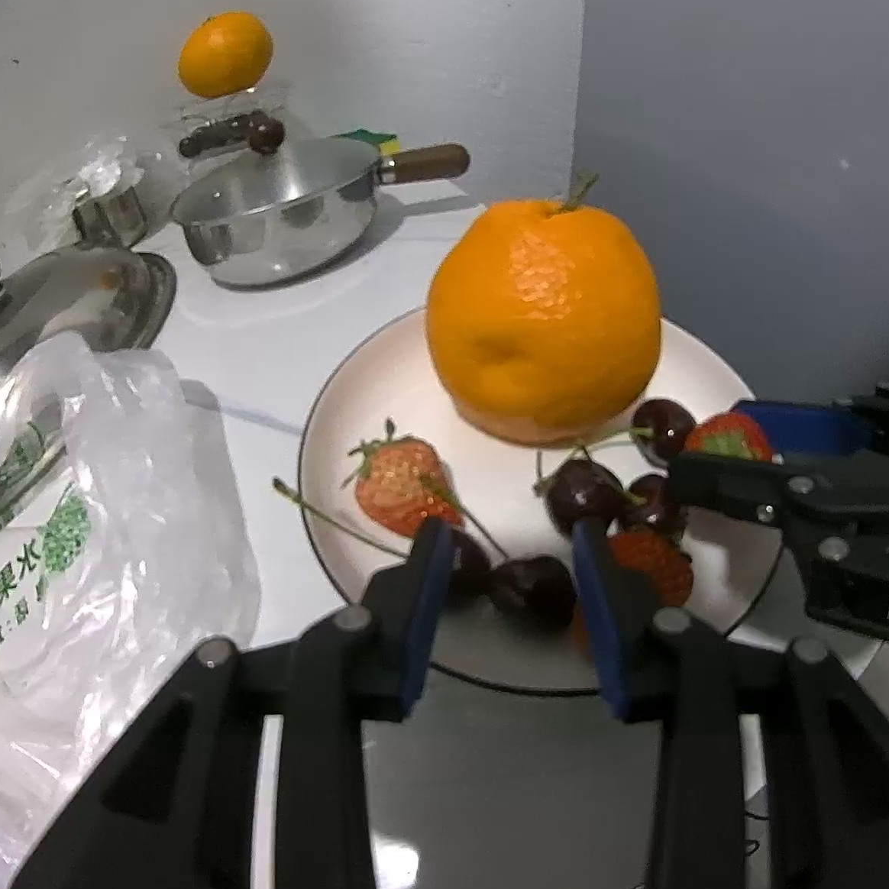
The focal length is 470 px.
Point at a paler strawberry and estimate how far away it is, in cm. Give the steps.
Position in the image: (399, 483)
Edge pixels: (354, 496), (445, 464)
Size in pixels = √((445 - 354)² + (496 - 464)²) = 96 px
Real size ≈ 3.3 cm
Distance from the camera = focal length · real size / size in pixels = 470 · 3.3 / 96 = 16.2 cm
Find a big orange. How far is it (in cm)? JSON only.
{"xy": [544, 320], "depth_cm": 14.2}
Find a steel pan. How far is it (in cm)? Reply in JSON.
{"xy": [279, 221], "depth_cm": 24.8}
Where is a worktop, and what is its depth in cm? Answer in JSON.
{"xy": [387, 266], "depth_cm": 30.9}
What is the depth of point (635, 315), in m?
0.149
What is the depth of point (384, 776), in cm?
11.4
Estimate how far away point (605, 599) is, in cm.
8.5
